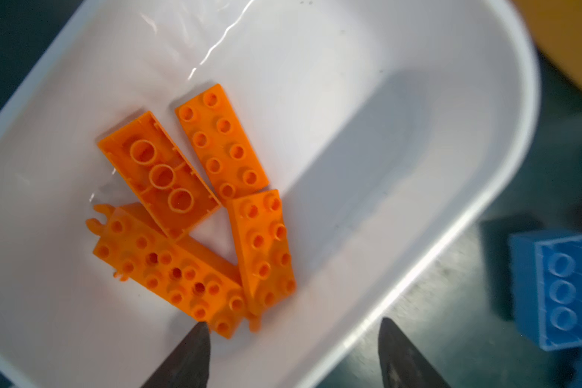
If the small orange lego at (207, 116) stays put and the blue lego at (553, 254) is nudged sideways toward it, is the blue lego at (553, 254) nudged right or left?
left
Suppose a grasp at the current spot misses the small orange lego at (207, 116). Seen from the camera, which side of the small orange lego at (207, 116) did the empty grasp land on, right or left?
right
